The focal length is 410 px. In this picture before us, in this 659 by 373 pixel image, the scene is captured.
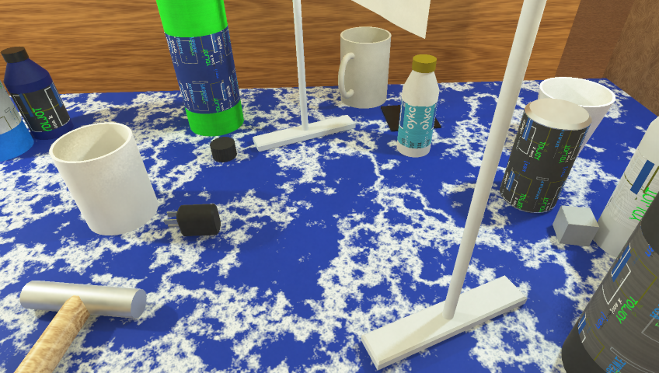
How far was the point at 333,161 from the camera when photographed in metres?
0.582

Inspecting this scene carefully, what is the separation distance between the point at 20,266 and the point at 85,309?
0.426 feet

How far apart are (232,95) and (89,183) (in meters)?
0.262

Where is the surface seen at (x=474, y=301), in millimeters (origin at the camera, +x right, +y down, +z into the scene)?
(135, 108, 378)

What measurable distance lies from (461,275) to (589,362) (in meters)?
0.112

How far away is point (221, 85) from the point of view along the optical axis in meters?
0.600

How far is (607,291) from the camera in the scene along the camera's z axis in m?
0.286

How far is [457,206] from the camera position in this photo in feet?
1.643

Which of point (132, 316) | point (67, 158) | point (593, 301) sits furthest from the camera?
point (67, 158)

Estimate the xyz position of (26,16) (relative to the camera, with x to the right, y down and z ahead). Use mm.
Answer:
(-653, -366, 875)

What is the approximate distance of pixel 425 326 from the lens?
359 millimetres

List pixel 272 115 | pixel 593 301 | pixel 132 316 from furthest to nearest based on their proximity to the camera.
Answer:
pixel 272 115
pixel 132 316
pixel 593 301

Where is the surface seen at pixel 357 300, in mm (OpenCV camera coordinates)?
(27, 111, 396)

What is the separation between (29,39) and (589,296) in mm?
1139

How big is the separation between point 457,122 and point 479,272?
313mm

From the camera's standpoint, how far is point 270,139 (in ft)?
1.996

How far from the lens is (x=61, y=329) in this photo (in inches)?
13.83

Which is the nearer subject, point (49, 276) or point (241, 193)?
point (49, 276)

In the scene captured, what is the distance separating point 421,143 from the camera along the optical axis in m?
0.571

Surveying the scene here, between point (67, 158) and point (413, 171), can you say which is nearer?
point (67, 158)

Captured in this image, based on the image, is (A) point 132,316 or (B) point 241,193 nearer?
(A) point 132,316

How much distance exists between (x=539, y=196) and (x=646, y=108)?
39.1cm

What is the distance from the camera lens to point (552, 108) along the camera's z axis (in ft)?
1.440
